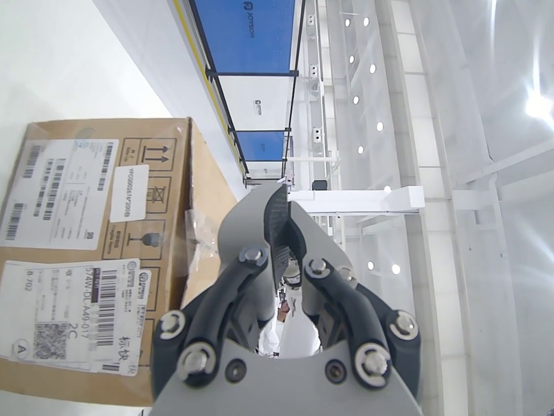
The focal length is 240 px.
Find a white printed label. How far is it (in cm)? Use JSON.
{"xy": [80, 315], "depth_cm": 16.5}
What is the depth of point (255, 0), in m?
2.09
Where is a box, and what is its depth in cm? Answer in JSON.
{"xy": [113, 211], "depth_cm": 18.7}
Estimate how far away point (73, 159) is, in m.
0.20
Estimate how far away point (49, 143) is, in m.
0.20
